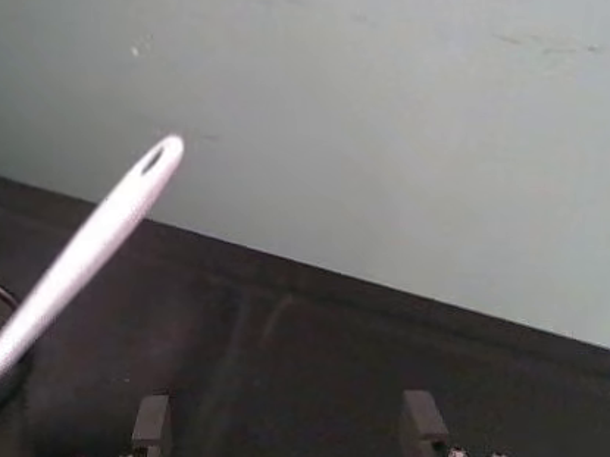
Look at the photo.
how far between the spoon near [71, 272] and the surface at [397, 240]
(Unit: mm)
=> 635 millimetres
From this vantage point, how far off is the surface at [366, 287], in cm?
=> 42.5 centimetres
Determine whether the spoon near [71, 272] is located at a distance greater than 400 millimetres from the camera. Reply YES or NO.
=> NO
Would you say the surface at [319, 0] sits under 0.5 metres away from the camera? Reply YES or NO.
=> NO
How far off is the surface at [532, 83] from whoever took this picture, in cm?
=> 63.9 centimetres
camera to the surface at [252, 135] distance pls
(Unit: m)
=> 0.731 metres
